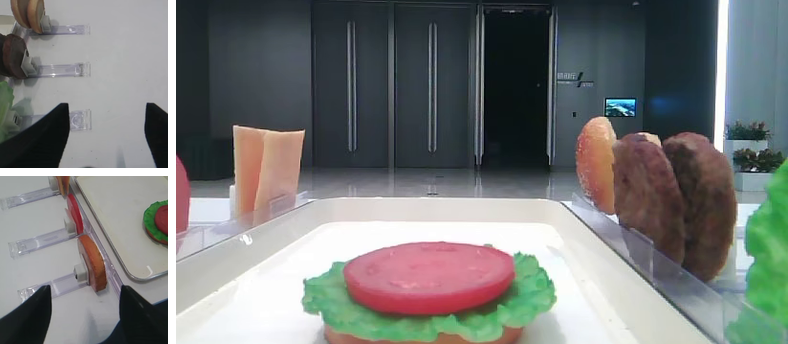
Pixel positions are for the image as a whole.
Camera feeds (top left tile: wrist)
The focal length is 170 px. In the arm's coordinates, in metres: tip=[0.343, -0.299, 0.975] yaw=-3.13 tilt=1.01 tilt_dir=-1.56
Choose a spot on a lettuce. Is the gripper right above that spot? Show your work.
Lettuce: pixel (1, 108)
Going straight down, the gripper lands at: (105, 164)
Gap right in the picture ~ -0.148 m
Gap up in the picture ~ 0.058 m
Picture right, in the arm's axes = (cos(yaw), sin(yaw)) = (cos(-3.13), sin(-3.13)) = (-1.000, -0.012)
Picture up, in the arm's axes = (-sin(yaw), cos(yaw)) = (0.012, -1.000)
Move = gap right * picture right + gap up * picture up = -0.148 * (-1.000, -0.012) + 0.058 * (0.012, -1.000) = (0.149, -0.056) m
New position = tip + move = (0.343, -0.299) + (0.149, -0.056) = (0.492, -0.355) m
Length of the move = sqrt(0.149**2 + (-0.056)**2) = 0.159 m
Lined up (within 0.02 m)? 0.159 >= 0.02, so no
